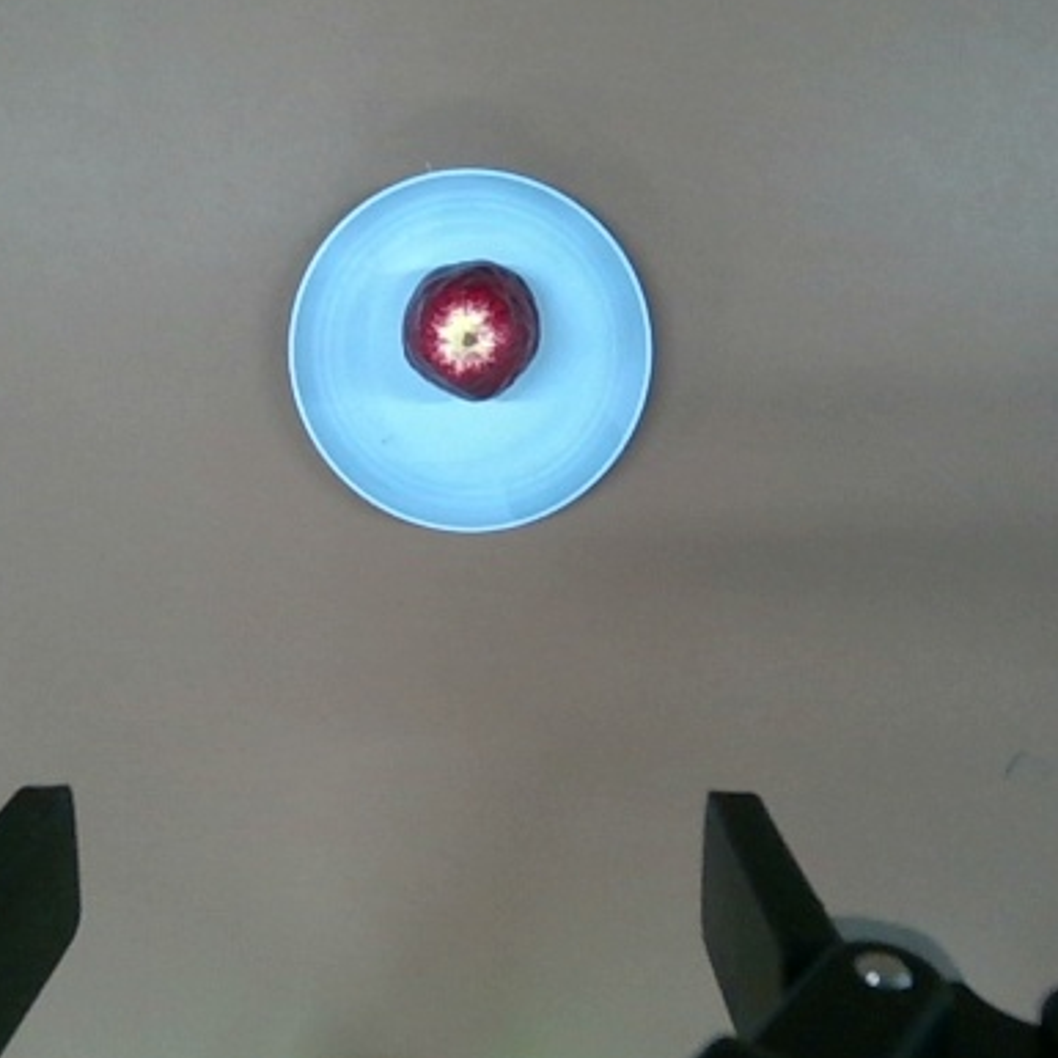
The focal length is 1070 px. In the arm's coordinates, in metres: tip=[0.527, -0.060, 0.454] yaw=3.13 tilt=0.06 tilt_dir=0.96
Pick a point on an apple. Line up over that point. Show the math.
Apple: pixel (471, 331)
Spot straight below the gripper: (466, 451)
Error right in the picture ~ 0.006 m
Error up in the picture ~ 0.070 m
Picture right, in the arm's axes = (cos(yaw), sin(yaw)) = (cos(3.13), sin(3.13)) = (-1.000, 0.012)
Picture up, in the arm's axes = (-sin(yaw), cos(yaw)) = (-0.012, -1.000)
Move = error right * picture right + error up * picture up = 0.006 * (-1.000, 0.012) + 0.070 * (-0.012, -1.000) = (-0.007, -0.070) m
Target = tip + move = (0.527, -0.060) + (-0.007, -0.070) = (0.520, -0.130) m
Distance to move = sqrt((-0.007)**2 + (-0.070)**2) = 0.070 m
Already lined up (within 0.02 m)? 0.070 >= 0.02, so no
